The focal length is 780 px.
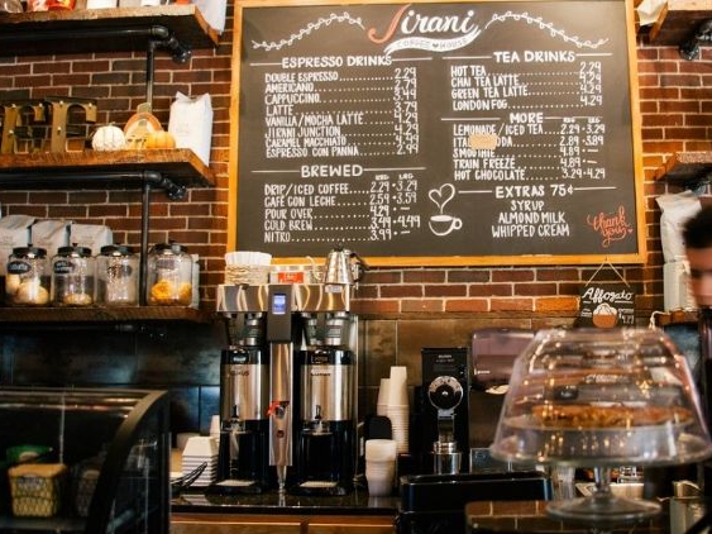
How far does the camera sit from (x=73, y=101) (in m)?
3.81

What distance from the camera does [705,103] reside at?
3654 mm

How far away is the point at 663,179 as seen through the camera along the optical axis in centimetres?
356

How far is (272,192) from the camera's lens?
375 cm

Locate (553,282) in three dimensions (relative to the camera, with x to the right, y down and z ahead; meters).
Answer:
(0.92, 0.07, 3.59)

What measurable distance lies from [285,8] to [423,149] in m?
0.99

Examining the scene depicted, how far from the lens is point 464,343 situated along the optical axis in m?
3.57

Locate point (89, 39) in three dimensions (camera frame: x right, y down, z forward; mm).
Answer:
(-1267, -1083, 3853)

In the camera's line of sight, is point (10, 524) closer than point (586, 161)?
Yes

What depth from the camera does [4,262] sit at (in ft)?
12.3

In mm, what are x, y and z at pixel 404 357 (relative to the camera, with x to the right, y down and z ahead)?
(221, 413, 3579)

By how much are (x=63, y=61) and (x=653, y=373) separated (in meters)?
3.55

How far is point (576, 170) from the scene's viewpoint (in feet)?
11.8

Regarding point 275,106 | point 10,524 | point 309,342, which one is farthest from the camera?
point 275,106

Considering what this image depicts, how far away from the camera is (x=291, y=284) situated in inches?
124

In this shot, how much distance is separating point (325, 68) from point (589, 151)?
1.32 metres

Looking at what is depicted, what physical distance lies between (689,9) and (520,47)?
0.77 metres

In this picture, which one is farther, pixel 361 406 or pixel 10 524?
pixel 361 406

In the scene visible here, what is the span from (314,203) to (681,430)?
2557 mm

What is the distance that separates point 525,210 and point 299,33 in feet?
4.56

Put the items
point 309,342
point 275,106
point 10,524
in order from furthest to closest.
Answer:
1. point 275,106
2. point 309,342
3. point 10,524

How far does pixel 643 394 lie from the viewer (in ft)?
4.57
